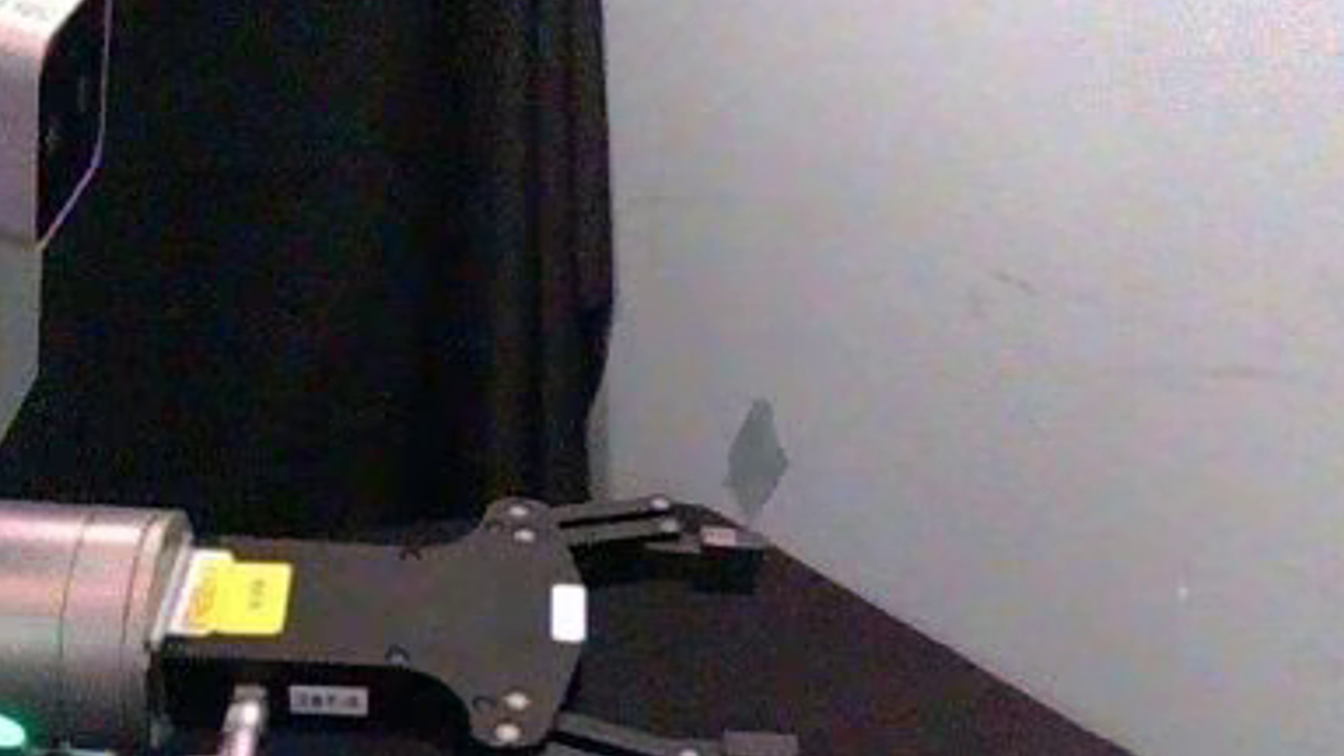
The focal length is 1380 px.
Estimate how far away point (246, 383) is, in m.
0.912
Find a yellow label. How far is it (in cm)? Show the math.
Location: (239, 600)
Edge pixels: (190, 591), (286, 608)
Size in the image = √((286 - 190)² + (608 - 591)²) = 97 px
Physical size ≈ 2.3 cm
Depth = focal length · physical size / size in the image = 1380 · 2.3 / 97 = 32.7 cm
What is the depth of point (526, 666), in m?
0.328
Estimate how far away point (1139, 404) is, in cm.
56.2
